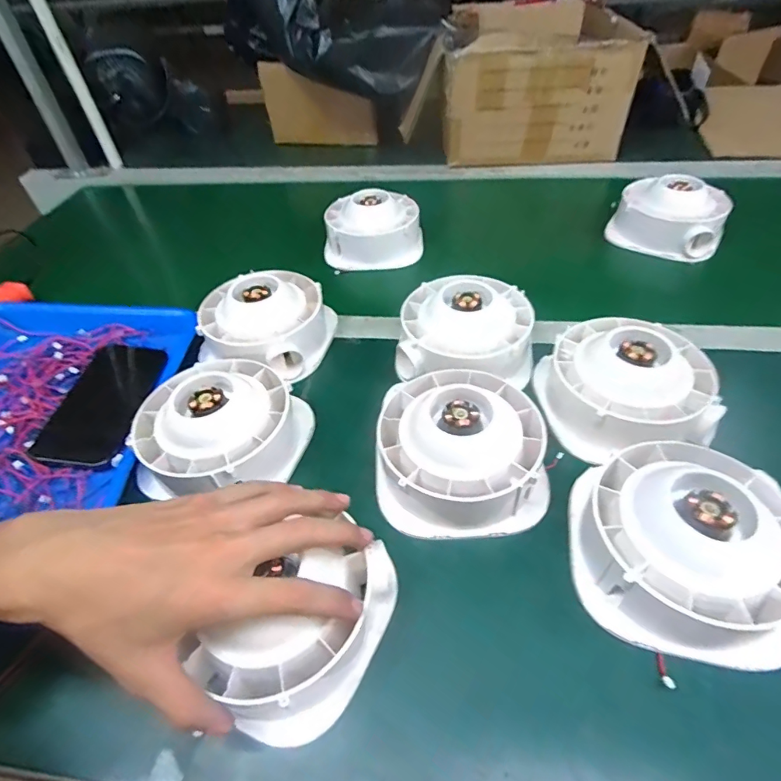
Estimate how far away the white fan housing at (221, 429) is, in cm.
39.8
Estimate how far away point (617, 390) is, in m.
0.377
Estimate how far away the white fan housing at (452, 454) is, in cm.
37.2
